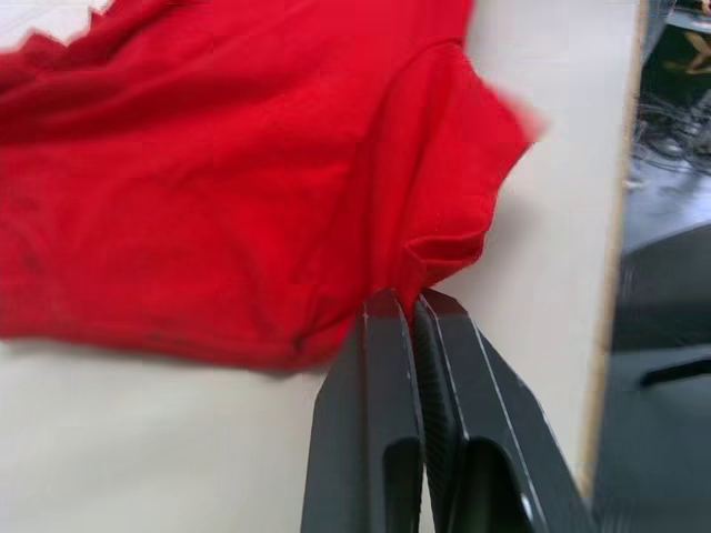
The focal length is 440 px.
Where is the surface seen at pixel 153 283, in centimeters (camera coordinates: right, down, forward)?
(-6.8, 0.6, 14.7)

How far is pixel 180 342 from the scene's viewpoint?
13.5cm

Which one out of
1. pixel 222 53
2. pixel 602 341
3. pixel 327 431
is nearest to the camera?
pixel 327 431

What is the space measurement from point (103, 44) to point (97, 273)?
0.385ft

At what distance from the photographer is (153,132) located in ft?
0.589

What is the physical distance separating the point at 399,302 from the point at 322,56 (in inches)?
5.57

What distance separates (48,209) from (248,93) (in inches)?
3.48

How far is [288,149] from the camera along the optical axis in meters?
0.165

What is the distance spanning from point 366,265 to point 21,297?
12.1 cm

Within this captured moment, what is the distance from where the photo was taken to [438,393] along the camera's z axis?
2.57 inches

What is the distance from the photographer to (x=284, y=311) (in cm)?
13.1

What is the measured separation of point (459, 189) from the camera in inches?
4.07

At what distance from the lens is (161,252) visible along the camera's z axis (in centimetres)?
15.3

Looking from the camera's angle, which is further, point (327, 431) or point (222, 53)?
point (222, 53)

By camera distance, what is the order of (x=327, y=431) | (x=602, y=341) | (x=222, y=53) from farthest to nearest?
(x=222, y=53) → (x=602, y=341) → (x=327, y=431)

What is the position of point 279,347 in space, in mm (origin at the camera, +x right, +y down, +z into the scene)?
(-23, 24, 129)

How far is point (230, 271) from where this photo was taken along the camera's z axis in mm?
146

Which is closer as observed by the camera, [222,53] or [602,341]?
[602,341]

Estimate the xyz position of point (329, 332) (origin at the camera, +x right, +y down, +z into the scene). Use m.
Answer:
(-0.008, 0.019, 0.127)

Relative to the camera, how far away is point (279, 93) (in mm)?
179

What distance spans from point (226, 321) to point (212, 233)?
0.119 ft

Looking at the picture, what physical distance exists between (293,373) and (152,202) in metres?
0.086

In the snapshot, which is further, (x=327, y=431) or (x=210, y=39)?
(x=210, y=39)
